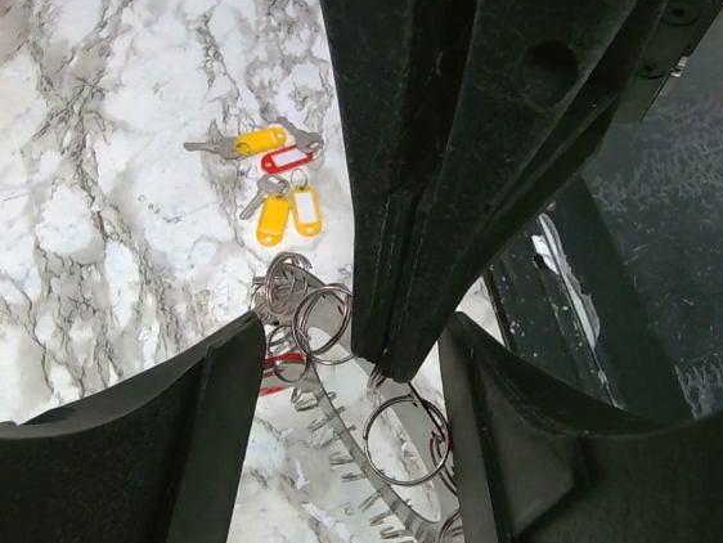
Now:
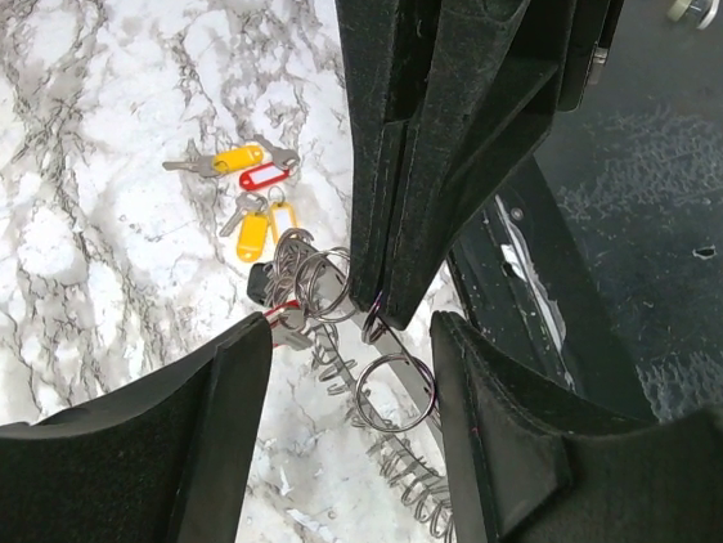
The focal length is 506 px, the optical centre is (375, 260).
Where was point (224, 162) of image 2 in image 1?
[246, 144]
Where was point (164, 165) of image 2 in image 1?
[185, 145]
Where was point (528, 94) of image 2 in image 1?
moved
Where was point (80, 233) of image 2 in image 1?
[98, 212]
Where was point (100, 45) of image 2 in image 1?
[125, 25]
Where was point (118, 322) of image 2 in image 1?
[134, 303]
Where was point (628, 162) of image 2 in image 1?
[668, 153]
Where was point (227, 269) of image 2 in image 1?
[246, 252]
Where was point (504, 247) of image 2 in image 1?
[535, 238]
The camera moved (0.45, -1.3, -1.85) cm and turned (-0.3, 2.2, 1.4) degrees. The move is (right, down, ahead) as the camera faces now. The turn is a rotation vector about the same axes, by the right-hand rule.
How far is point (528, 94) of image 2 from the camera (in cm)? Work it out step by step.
In image 1: it moved, so can't triangulate
Estimated depth ≈ 12.8 cm
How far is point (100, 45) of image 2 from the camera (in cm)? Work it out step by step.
In image 1: (125, 25)
Lens distortion: small
With the camera's turn undone = (125, 25) rotated by (0.3, -2.2, -1.4) degrees = (94, 24)
Disparity in y = 24 − 45 = -21 px
Pixels from centre = 24 − 260 = -236 px
Depth = (focal length × move down − pixels from centre × move ahead) / disparity = (506 × (-1.3) − (-236) × (-1.85)) / (-21) = (-657.8 − 436.6) / (-21) = -1094.4 / (-21) = 52.1 cm
